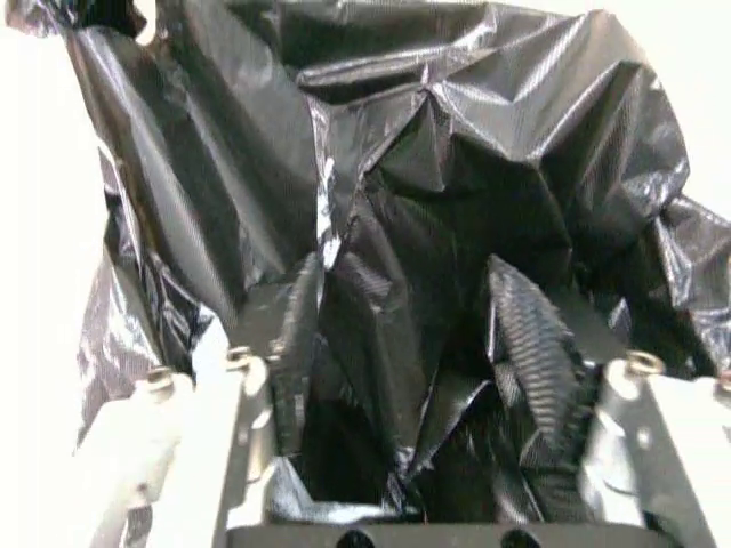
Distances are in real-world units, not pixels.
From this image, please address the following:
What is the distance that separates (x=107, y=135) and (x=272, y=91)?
61 millimetres

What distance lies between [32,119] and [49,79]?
23 millimetres

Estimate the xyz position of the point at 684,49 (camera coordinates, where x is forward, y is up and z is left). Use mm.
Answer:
(123, 57, -111)

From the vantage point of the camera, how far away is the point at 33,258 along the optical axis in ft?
0.749

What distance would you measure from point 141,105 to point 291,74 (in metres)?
0.053

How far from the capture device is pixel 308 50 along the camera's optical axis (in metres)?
0.109

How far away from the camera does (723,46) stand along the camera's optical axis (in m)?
0.121

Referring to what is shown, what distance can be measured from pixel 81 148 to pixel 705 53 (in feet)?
0.919

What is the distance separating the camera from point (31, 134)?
205 millimetres

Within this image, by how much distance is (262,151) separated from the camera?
11.6 centimetres

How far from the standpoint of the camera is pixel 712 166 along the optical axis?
13.0 centimetres

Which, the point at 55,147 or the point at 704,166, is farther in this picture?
the point at 55,147

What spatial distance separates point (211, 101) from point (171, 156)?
0.019m

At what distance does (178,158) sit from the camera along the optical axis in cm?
12.2

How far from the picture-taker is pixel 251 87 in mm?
113

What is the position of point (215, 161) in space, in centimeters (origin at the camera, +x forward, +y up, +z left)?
(12.2, 2.8, 4.8)

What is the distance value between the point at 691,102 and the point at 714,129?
11 mm

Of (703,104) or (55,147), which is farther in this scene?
(55,147)

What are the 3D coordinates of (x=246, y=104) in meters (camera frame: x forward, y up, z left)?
(0.115, 0.040, 0.035)

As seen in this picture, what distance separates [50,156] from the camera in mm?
206
